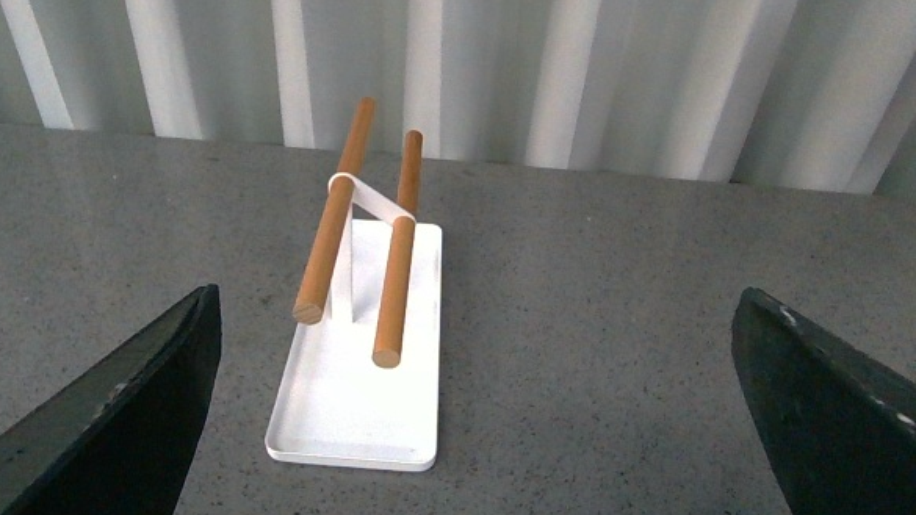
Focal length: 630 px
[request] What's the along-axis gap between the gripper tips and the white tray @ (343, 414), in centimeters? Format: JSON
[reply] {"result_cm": 20.5}
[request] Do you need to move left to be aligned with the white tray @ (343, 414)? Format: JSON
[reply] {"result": true}
